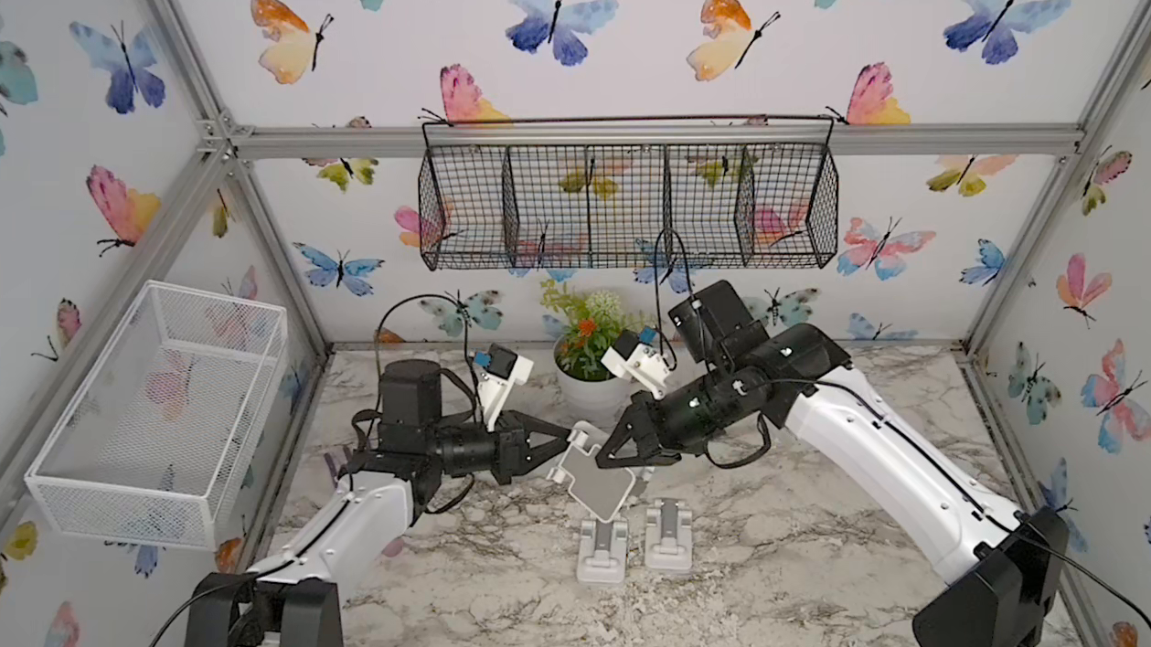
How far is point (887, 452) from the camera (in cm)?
53.0
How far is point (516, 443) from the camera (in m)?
0.749
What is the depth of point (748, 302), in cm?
121.2
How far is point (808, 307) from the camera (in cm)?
121.5
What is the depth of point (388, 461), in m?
0.668
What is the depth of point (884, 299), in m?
1.186
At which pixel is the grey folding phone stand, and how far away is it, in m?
(669, 526), 0.980 m
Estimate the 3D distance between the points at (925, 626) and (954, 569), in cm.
6.4
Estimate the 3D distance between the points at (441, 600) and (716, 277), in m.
0.677
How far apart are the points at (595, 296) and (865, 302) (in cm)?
47.9
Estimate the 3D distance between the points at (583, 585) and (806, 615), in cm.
30.2
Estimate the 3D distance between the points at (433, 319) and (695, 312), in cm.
71.5
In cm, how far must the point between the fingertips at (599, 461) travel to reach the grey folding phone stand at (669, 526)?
27.0
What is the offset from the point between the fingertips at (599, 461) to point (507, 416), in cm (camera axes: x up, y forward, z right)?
5.0, 3.3, -10.5
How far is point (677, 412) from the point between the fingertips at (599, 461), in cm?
12.2
